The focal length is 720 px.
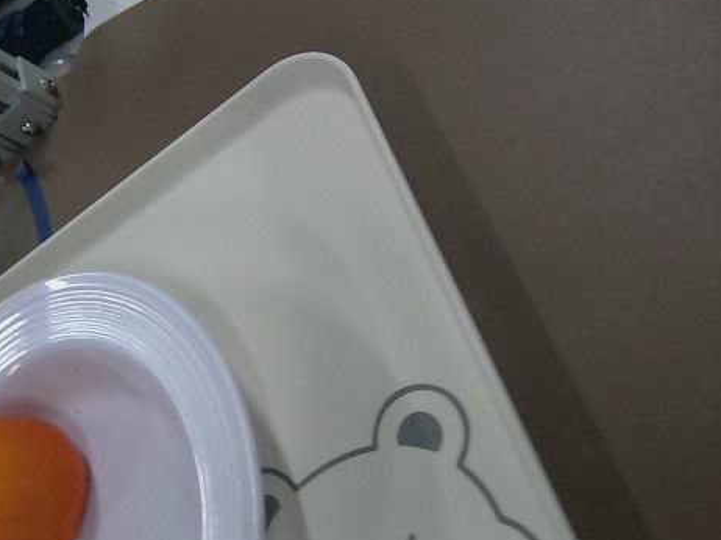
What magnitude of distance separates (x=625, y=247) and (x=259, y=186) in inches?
6.18

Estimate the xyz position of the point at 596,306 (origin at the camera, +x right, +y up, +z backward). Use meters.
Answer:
(0.075, -0.012, -0.229)

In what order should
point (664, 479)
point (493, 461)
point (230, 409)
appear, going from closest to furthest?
point (664, 479) → point (493, 461) → point (230, 409)

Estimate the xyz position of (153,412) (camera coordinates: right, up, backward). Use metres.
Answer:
(-0.089, -0.062, -0.310)

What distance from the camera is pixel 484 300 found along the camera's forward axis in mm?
250

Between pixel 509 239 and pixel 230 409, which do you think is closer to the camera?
pixel 509 239

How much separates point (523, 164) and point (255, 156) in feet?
0.41

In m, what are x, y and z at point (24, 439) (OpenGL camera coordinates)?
(-0.140, -0.071, -0.298)

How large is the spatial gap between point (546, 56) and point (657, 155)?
57 millimetres

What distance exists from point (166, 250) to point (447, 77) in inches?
5.87

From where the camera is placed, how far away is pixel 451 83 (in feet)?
0.92

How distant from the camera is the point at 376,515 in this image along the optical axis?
0.808ft

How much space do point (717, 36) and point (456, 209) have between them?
0.10m

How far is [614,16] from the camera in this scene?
0.25 meters

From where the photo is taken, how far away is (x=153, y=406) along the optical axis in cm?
31.1

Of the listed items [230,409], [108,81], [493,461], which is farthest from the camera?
[108,81]

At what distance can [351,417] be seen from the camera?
262 millimetres

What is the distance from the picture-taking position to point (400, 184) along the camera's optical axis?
0.885 ft

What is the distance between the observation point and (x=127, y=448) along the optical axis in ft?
1.02

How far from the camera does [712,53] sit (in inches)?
9.16

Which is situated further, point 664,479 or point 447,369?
point 447,369

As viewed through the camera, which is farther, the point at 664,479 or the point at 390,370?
the point at 390,370

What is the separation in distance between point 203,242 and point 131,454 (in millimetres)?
97
